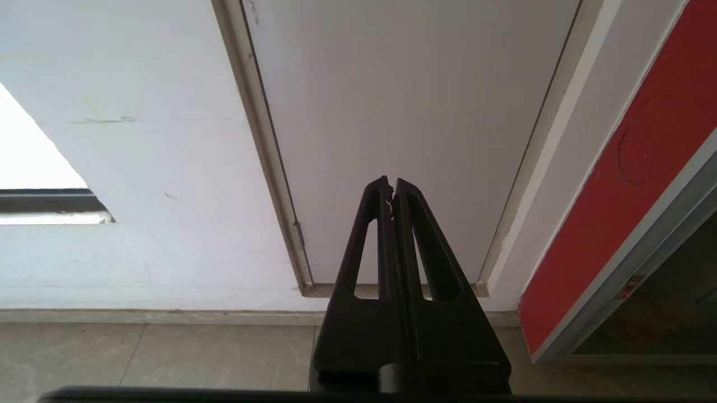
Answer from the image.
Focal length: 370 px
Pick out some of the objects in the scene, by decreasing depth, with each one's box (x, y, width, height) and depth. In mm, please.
window: [0, 83, 114, 141]; 899 mm
white door: [244, 0, 334, 284]; 651 mm

